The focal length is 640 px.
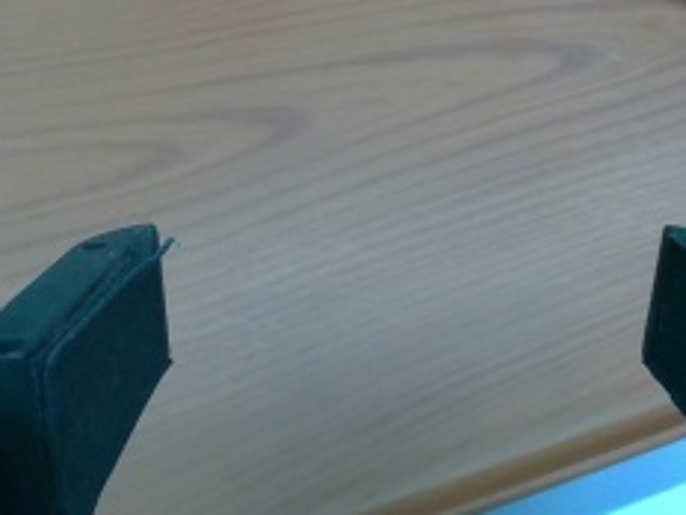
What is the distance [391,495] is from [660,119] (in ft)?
0.468

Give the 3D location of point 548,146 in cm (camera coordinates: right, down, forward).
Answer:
(6.3, -3.4, 19.5)

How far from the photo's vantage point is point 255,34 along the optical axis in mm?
220

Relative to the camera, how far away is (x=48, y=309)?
0.073 metres

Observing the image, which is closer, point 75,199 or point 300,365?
point 300,365

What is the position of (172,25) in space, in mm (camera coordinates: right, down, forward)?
(-60, -82, 222)

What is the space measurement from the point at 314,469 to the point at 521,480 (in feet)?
0.154

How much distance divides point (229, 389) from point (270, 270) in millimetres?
34

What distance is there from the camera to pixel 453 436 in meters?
0.152

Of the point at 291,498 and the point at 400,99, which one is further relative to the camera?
the point at 400,99

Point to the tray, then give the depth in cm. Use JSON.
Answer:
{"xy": [385, 125], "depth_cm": 20.0}

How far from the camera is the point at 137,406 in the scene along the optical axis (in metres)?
0.089

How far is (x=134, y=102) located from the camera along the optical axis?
205mm

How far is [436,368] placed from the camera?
161 millimetres

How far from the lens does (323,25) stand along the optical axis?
222mm

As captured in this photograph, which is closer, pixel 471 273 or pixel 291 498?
pixel 291 498

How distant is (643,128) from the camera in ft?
0.651
